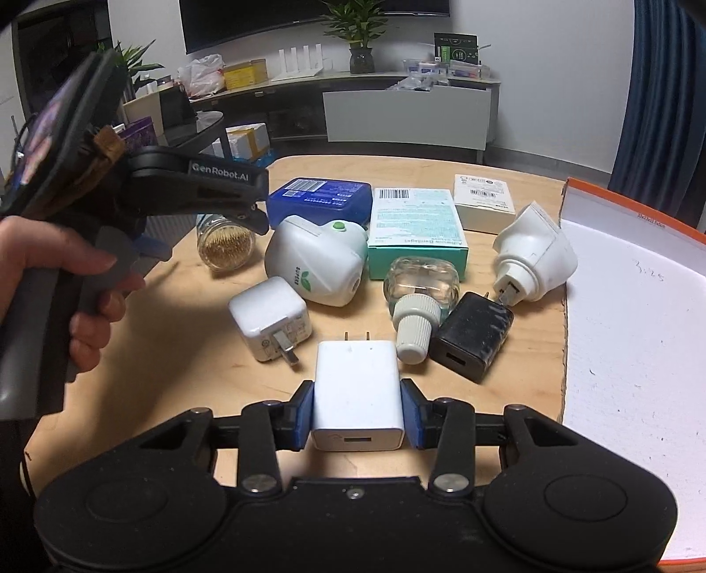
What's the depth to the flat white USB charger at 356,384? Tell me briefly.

Roughly 136 mm from the viewpoint.

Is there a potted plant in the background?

Yes, a leafy green plant in a pot stands in the background.

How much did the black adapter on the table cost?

The photo doesn't show its price, so I can't tell.

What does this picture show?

A gripper holds a white charger over a wooden table cluttered with plugs, small boxes and containers, while a hand holds another gripper device at the left.

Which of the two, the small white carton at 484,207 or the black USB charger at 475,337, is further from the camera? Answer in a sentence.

The small white carton is the more distant one.

